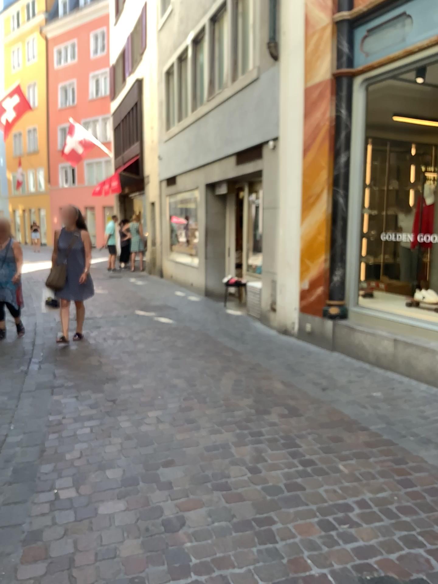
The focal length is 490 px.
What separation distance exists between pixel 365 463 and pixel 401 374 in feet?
6.48

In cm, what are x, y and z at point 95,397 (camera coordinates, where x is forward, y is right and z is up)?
(397, -101, -86)

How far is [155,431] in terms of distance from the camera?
10.8 ft

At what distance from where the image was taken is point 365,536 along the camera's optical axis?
86.5 inches

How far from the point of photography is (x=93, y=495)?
253cm

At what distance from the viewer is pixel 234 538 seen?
2166 millimetres

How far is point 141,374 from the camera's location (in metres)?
4.59

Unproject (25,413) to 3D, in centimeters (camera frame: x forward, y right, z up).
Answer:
(369, -147, -92)

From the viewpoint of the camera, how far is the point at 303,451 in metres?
3.02

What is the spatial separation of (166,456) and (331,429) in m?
1.18

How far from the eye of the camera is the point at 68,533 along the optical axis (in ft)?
7.30

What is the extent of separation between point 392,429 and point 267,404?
947 millimetres

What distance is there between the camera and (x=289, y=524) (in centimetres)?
227

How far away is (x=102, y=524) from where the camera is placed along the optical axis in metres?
2.28

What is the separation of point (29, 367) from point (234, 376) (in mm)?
2050

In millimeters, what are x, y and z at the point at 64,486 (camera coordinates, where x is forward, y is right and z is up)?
(2635, -839, -1052)

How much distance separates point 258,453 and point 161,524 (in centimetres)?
87
